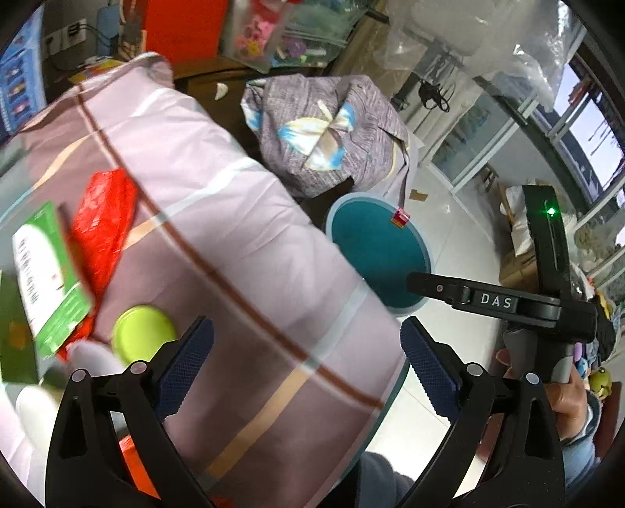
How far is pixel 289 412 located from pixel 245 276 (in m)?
0.128

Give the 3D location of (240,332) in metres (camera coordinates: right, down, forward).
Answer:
(-0.055, 0.067, 0.193)

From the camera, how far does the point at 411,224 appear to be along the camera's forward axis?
0.449 metres

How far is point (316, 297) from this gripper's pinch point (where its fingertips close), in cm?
9.4

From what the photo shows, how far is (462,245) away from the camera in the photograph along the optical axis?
125.3 cm

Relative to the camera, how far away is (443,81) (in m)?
0.498

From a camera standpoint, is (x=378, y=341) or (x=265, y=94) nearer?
(x=378, y=341)

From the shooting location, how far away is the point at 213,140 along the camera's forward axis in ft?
0.842

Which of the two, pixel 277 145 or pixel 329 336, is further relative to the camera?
pixel 277 145

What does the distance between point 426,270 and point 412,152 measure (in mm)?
333

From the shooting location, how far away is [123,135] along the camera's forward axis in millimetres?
222

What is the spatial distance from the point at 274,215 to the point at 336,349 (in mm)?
147

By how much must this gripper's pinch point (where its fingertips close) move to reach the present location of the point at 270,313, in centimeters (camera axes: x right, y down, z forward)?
(-3.0, 1.8, 7.7)

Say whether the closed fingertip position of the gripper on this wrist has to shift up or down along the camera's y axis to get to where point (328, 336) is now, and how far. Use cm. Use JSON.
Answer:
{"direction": "down", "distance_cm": 4.1}

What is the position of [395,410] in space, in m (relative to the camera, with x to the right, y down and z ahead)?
(0.315, 0.547, 0.665)

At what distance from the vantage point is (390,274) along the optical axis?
520 millimetres

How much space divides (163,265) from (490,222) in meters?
2.270

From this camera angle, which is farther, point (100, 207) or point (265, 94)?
point (265, 94)

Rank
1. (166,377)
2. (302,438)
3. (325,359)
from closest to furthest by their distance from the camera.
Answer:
(166,377) → (302,438) → (325,359)

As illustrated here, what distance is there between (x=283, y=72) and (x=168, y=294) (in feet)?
2.083

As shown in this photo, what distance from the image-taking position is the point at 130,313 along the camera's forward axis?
0.155 m

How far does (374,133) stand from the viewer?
1.451ft

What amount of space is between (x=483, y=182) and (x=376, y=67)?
2.118m

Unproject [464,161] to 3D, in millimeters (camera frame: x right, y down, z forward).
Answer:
(1158, -671, 1372)

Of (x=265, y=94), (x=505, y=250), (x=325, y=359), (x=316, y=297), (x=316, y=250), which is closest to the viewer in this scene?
(x=325, y=359)

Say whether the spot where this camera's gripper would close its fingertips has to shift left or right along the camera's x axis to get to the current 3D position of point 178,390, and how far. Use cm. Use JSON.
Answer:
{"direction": "left", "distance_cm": 4.7}

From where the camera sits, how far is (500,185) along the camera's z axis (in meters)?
1.511
